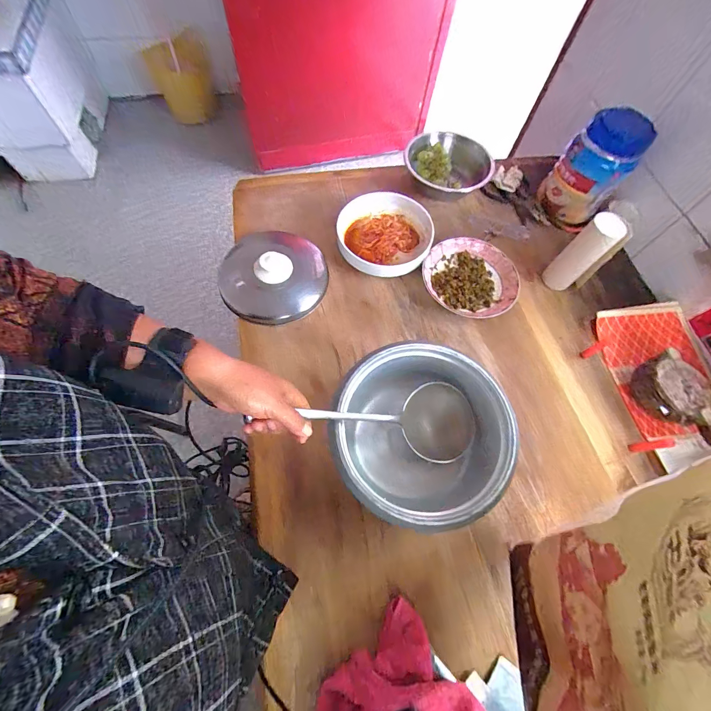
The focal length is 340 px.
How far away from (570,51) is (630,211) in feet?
1.53

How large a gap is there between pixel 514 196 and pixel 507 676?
35.86 inches

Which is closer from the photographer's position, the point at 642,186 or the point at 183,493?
the point at 183,493

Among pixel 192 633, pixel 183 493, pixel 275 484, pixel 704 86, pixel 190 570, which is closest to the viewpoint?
pixel 192 633

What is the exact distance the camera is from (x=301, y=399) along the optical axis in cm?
42.5

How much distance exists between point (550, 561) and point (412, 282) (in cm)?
49.7

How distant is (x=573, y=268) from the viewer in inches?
25.96

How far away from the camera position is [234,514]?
406 mm

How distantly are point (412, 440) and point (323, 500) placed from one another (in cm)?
17.1

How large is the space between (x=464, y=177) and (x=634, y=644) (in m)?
0.85

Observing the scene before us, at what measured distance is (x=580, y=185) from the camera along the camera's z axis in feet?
2.37

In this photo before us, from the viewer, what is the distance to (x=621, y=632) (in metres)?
0.31

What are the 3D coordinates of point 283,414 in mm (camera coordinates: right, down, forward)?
(-82, 67, 379)

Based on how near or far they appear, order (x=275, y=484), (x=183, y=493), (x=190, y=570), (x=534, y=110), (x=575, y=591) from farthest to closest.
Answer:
1. (x=534, y=110)
2. (x=275, y=484)
3. (x=575, y=591)
4. (x=183, y=493)
5. (x=190, y=570)

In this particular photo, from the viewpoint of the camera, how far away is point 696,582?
0.795 feet

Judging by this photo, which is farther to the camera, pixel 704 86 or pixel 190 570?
pixel 704 86

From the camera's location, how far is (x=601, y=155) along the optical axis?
0.69 m

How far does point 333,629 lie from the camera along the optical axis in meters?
0.47

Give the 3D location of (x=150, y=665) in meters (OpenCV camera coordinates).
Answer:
(-0.125, 0.189, 0.206)

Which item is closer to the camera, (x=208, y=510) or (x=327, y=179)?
(x=208, y=510)

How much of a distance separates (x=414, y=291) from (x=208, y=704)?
61.7 cm

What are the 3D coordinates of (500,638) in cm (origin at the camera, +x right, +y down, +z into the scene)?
(20.2, 39.4, 46.8)

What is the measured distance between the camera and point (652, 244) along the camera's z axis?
28.51 inches
